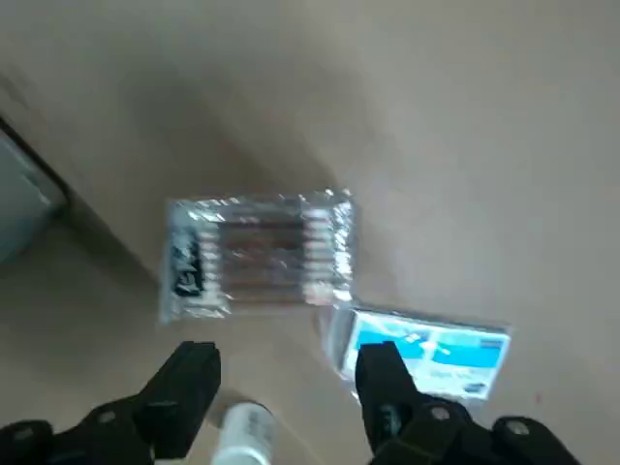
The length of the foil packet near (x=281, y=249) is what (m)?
roughly 0.110 m
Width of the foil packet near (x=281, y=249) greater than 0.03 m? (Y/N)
Y
